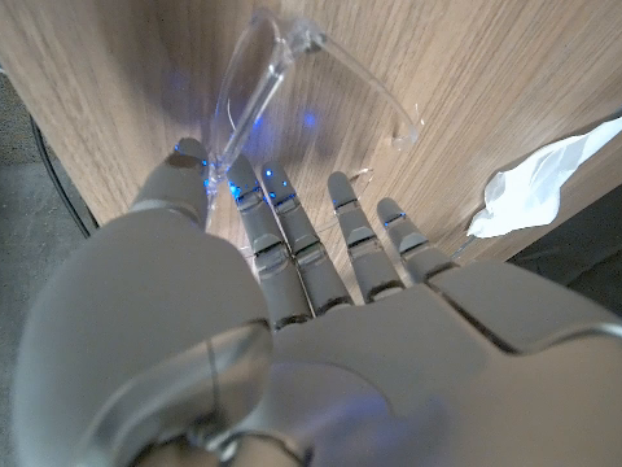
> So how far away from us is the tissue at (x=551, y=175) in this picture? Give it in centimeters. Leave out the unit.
32.3
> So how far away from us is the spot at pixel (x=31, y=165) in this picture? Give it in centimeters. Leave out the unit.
101.7
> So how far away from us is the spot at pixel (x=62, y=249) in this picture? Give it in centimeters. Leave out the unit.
90.5
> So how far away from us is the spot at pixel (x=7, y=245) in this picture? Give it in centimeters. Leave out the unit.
87.3
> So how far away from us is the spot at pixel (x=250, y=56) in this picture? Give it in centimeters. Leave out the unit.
13.7
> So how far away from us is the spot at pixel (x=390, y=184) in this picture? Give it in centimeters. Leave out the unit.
26.6
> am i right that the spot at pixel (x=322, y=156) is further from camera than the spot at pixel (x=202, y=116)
yes
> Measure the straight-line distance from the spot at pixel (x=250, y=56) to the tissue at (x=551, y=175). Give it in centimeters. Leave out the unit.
34.2
